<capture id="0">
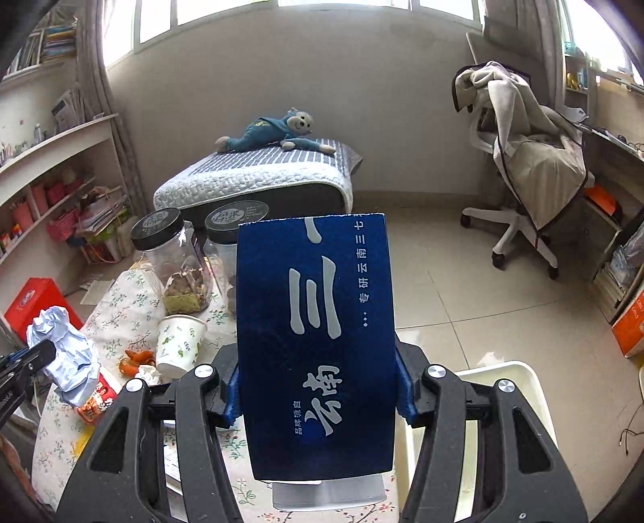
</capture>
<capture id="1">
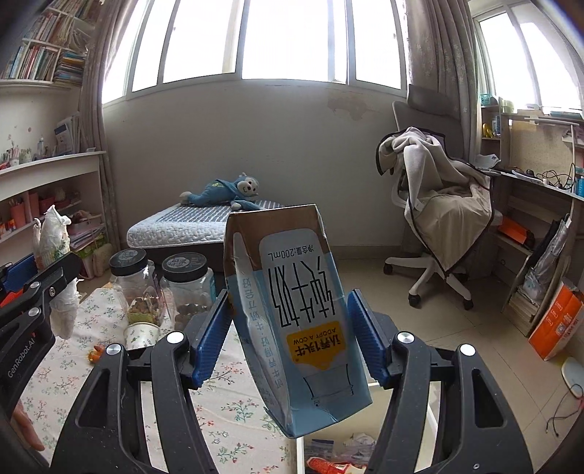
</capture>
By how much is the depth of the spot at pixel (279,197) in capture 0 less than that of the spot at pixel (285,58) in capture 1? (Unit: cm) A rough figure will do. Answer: 43 centimeters
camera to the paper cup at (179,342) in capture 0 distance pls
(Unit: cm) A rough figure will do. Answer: 28 centimeters
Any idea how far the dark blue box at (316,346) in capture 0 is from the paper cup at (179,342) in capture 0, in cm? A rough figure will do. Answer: 29 centimeters
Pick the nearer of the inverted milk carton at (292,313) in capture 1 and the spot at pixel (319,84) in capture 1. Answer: the inverted milk carton at (292,313) in capture 1
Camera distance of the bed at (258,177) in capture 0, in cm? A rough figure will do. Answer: 57 centimeters
